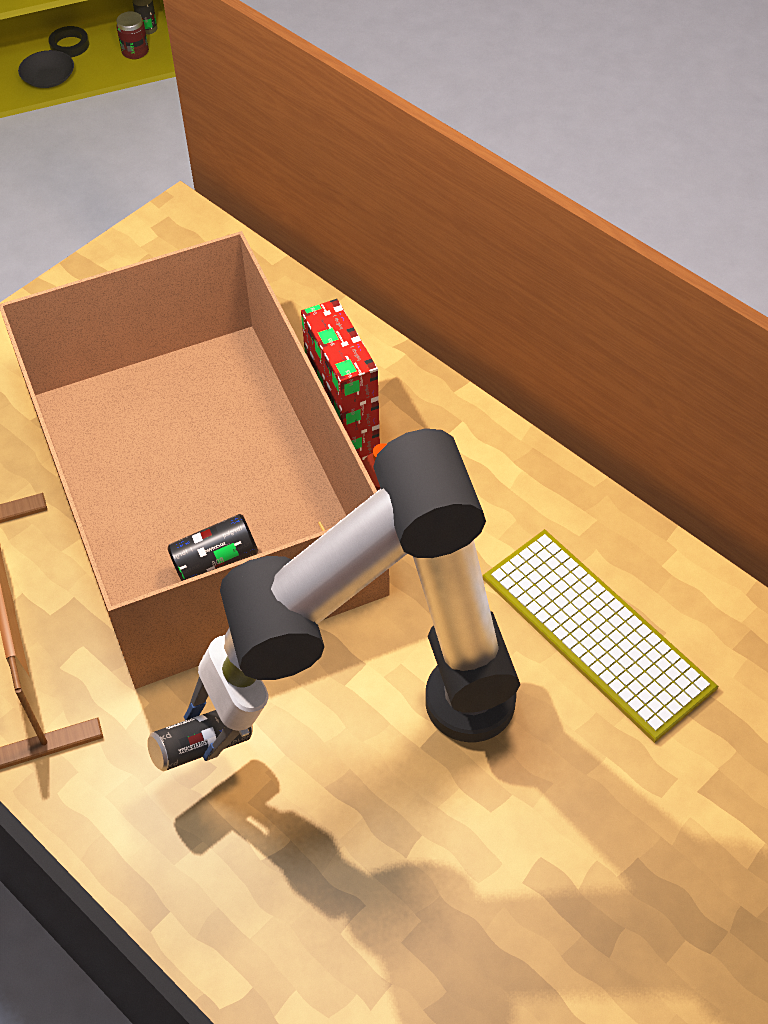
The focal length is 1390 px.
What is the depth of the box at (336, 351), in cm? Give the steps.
True size ≈ 22.4 cm
Opposite edges: (313, 306), (379, 434)
Apparent size = √((379 - 313)² + (434 - 306)²) = 144 px
Depth = focal length × true size / apparent size = 1390 × 22.4 / 144 = 216.2 cm
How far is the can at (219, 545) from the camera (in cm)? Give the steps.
True size ≈ 12.1 cm
Opposite edges: (174, 565), (250, 532)
Apparent size = √((250 - 174)² + (565 - 532)²) = 83 px
Depth = focal length × true size / apparent size = 1390 × 12.1 / 83 = 202.6 cm
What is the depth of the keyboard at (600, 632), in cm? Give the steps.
True size ≈ 35.7 cm
Opposite edges: (515, 551), (686, 714)
Apparent size = √((686 - 515)² + (714 - 551)²) = 236 px
Depth = focal length × true size / apparent size = 1390 × 35.7 / 236 = 210.3 cm
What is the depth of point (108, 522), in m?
2.182
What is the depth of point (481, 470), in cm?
223.3
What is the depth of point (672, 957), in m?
1.785
